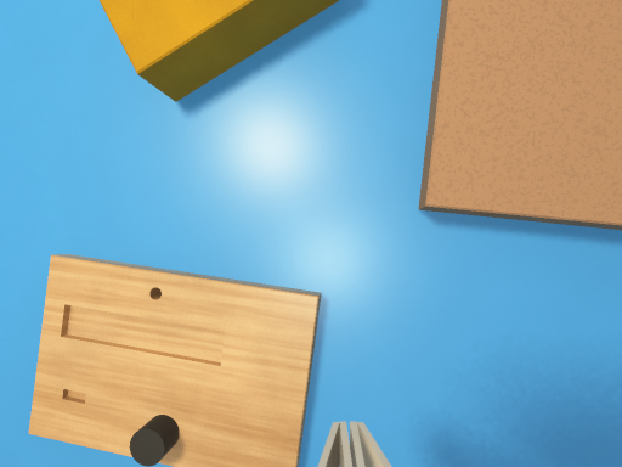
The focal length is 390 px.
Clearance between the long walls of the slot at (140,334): 17 millimeters
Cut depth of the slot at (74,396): 3 millimeters
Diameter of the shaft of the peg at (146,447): 17 millimeters
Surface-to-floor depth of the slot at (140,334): 4 millimeters
